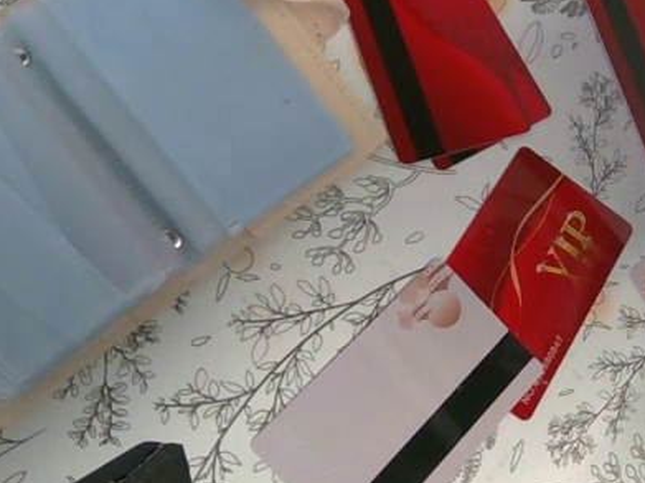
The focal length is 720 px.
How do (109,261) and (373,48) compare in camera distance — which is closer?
(109,261)

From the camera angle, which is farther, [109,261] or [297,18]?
[297,18]

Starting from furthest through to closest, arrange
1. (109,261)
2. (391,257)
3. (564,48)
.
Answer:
1. (564,48)
2. (391,257)
3. (109,261)

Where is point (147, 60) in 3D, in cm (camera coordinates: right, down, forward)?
(-5.3, -5.7, 23.7)

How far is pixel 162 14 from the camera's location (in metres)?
0.241

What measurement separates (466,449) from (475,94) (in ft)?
0.413

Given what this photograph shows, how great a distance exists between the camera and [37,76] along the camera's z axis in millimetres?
232

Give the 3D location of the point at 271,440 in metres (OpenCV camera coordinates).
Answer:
(-0.014, 0.061, 0.226)

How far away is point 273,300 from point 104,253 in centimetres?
5.1

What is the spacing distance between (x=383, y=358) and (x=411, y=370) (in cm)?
1.0

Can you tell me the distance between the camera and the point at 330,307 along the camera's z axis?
0.777ft

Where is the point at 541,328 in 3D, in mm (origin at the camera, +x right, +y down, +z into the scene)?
(77, 31, 243)

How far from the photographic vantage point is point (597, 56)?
0.269m

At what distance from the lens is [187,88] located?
9.35 inches

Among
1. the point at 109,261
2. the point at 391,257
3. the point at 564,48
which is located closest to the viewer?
the point at 109,261

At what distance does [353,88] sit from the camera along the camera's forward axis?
254 millimetres

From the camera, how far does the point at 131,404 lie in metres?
0.224

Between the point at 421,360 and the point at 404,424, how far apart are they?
21mm

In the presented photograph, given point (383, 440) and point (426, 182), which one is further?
point (426, 182)

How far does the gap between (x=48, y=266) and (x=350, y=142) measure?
98 millimetres

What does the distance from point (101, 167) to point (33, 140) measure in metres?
0.019

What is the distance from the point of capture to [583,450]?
23.6 cm

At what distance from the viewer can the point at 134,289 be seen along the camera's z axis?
218mm
